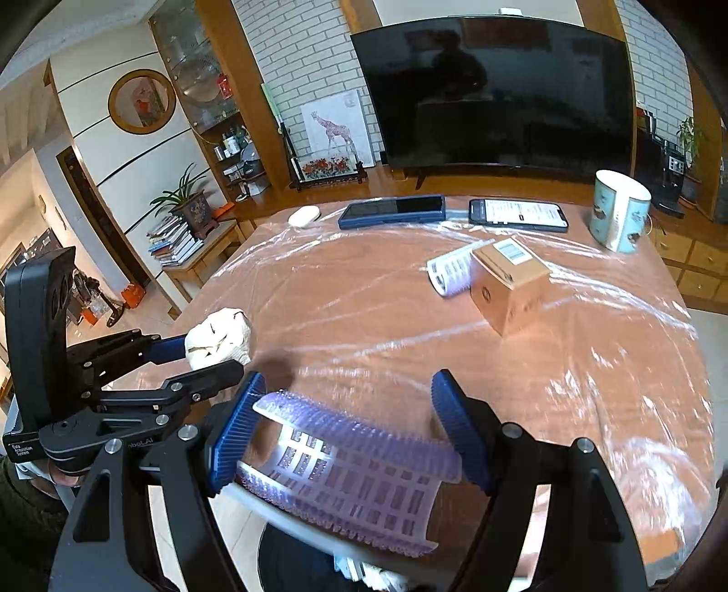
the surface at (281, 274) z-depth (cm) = 37.5
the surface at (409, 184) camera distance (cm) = 122.2
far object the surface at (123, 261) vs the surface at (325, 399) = surface at (123, 261)
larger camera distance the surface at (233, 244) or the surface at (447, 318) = surface at (233, 244)
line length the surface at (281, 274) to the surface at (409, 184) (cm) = 107.0
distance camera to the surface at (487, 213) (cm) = 33.1
